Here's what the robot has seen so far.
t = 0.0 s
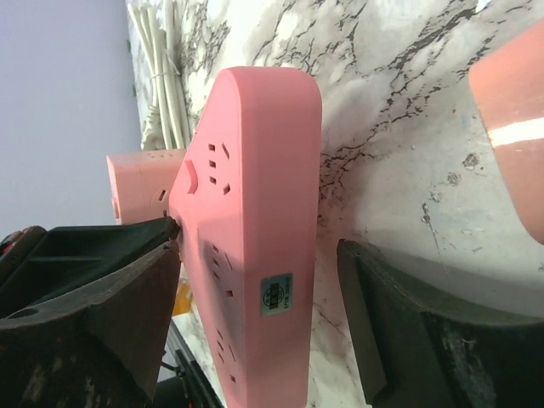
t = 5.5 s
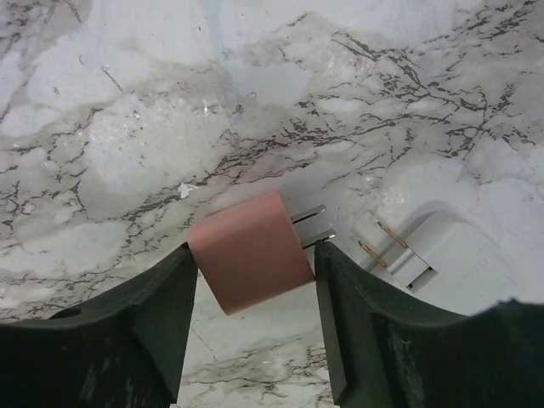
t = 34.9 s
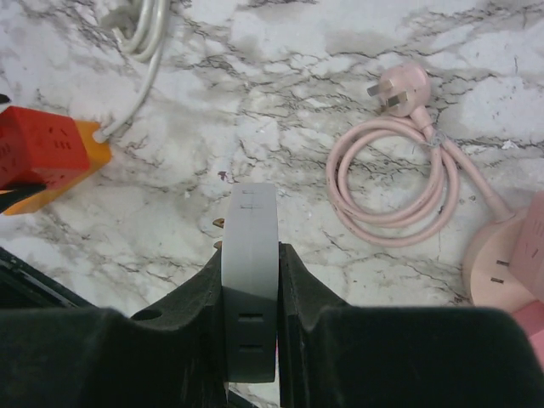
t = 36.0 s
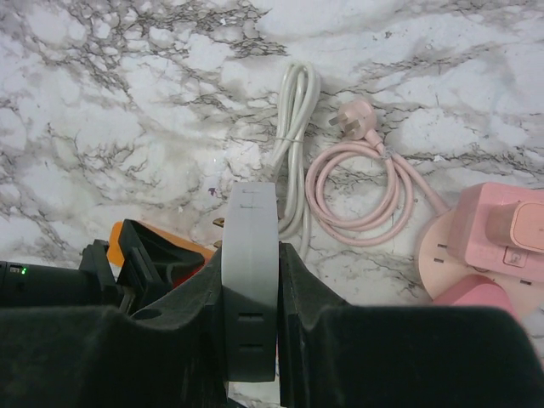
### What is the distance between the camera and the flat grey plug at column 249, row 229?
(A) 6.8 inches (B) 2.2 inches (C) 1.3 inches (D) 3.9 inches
D

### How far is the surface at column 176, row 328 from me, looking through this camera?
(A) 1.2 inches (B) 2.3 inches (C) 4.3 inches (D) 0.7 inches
B

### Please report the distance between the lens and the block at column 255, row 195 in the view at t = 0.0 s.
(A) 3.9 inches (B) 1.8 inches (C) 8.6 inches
A

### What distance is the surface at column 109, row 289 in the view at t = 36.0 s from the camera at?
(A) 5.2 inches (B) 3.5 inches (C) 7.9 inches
C

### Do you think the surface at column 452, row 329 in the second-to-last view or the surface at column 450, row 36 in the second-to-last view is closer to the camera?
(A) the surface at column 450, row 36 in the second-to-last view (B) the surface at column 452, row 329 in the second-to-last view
B

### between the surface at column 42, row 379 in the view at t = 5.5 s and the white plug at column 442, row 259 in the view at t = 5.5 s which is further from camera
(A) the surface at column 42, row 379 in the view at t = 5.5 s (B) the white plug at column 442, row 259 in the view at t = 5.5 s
B

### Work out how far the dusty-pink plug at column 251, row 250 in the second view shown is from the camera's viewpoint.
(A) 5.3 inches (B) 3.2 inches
A

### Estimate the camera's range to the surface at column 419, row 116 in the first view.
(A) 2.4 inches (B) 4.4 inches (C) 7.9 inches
B

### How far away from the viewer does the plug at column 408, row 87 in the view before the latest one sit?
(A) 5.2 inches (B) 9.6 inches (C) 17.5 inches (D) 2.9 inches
B

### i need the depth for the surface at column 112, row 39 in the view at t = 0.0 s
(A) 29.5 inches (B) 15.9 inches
A

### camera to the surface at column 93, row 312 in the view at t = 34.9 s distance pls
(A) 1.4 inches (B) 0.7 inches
A

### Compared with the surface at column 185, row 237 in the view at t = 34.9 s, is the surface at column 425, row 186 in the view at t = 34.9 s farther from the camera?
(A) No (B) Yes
A

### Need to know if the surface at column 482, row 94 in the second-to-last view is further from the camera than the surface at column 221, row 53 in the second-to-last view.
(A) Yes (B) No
B

